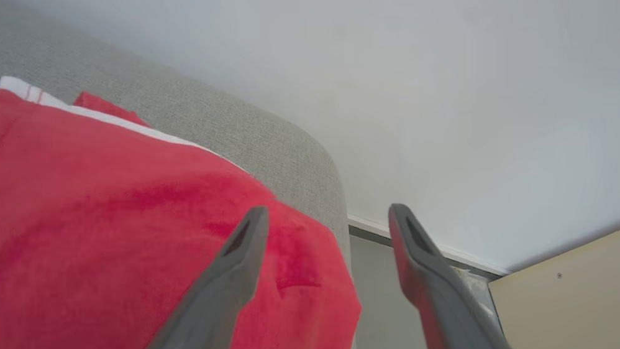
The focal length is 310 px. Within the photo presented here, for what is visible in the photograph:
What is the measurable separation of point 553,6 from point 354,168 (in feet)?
1.148

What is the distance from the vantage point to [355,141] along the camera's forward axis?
20.17 inches

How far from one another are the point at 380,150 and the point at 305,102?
0.489ft

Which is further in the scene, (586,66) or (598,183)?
(598,183)

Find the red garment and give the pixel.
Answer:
(97, 238)

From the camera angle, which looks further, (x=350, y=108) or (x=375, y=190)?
(x=375, y=190)

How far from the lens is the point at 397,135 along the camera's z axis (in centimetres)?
49.7

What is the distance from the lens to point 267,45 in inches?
16.56

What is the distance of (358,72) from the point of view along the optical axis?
43.4 cm

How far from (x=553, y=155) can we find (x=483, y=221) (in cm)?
20.3

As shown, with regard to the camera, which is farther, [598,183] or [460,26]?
[598,183]

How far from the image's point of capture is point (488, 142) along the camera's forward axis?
1.607 feet

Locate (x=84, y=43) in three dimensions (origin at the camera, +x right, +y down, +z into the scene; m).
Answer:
(-0.193, -0.112, 0.288)

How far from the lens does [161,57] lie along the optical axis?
0.441 meters

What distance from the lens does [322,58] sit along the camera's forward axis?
0.426m

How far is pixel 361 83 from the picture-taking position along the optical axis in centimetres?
44.4

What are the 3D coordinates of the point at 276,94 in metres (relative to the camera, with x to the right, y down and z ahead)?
(-0.047, -0.116, 0.465)

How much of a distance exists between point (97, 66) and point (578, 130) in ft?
2.089
